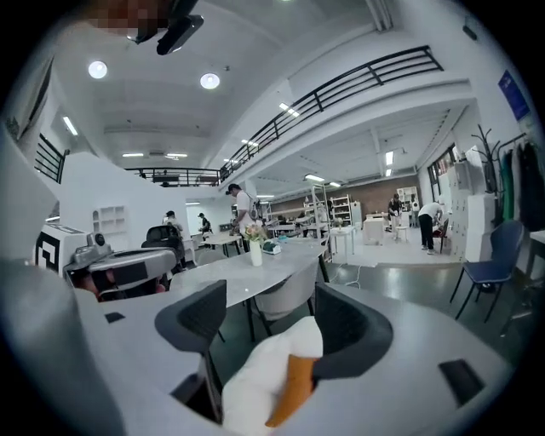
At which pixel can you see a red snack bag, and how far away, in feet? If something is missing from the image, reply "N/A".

N/A

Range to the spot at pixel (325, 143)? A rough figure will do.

7 feet

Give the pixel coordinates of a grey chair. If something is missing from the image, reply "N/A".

(286, 294)

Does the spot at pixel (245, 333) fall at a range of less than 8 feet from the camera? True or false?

True

